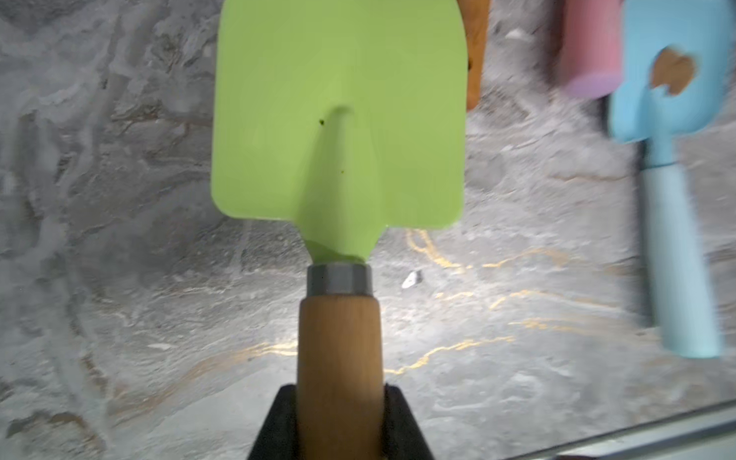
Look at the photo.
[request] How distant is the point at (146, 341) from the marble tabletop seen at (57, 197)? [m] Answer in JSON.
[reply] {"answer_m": 0.088}
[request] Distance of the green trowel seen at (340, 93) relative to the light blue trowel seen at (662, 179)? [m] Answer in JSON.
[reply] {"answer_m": 0.207}
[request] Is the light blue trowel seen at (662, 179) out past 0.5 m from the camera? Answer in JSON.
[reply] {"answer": false}
